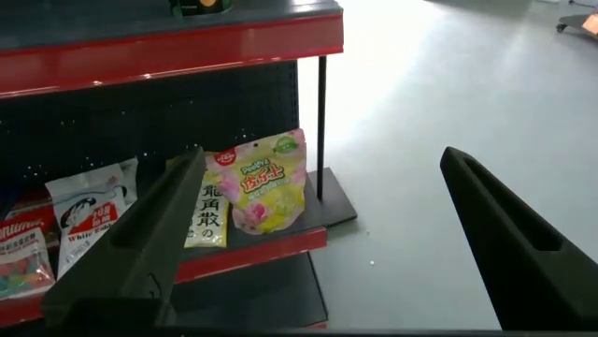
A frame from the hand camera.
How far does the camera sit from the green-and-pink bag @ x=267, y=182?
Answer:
around 0.57 m
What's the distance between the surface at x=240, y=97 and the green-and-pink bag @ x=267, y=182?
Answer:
around 0.27 m
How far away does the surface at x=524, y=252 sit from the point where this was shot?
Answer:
around 0.08 m
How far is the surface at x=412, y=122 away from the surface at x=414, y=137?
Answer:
around 0.12 m
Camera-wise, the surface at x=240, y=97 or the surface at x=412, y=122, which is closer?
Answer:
the surface at x=240, y=97
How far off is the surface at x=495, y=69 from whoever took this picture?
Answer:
around 2.06 m
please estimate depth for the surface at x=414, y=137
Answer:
around 1.61 m
